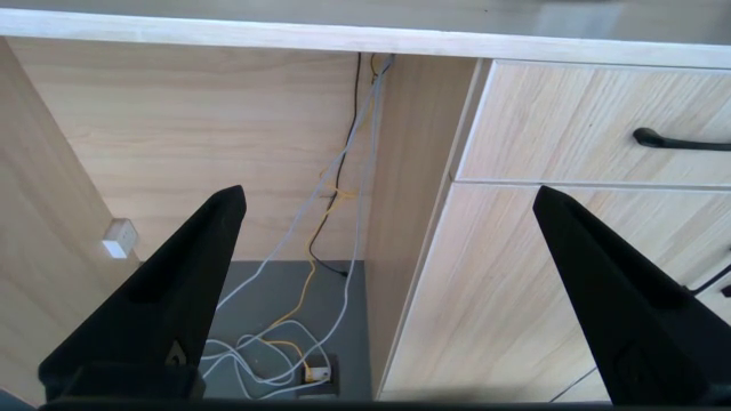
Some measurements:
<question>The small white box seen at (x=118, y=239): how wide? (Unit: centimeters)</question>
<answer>Looks like 8.7 centimeters.</answer>
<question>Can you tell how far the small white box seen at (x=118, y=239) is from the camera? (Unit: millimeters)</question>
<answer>It's roughly 1078 millimeters from the lens.</answer>
